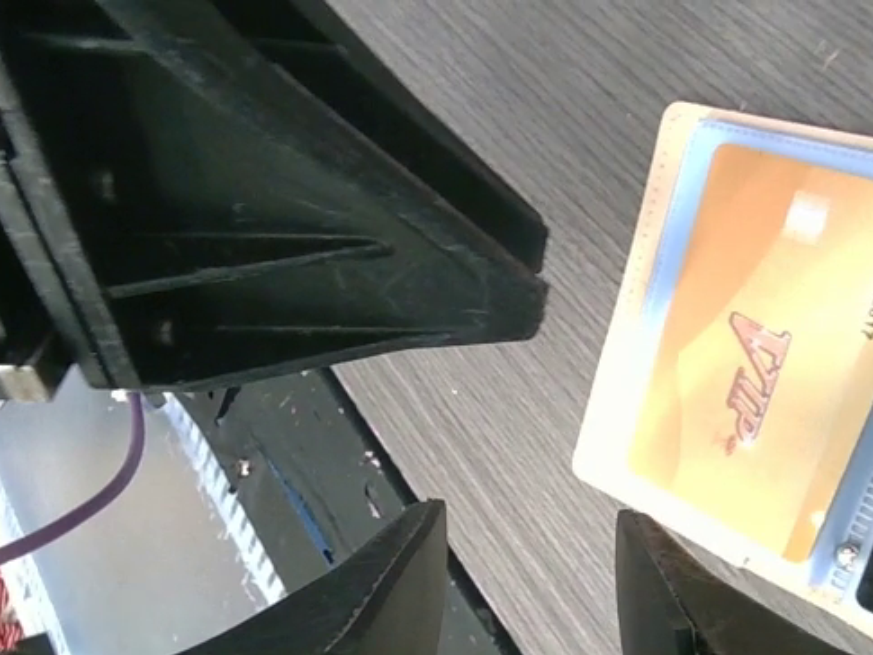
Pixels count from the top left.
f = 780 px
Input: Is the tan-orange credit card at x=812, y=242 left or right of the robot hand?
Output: Pretty sure it's right.
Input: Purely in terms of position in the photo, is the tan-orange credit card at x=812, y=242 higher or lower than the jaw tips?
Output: In the photo, the tan-orange credit card at x=812, y=242 appears higher than the jaw tips.
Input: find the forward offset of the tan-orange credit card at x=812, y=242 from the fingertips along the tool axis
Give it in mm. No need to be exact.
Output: That'd be 60 mm.
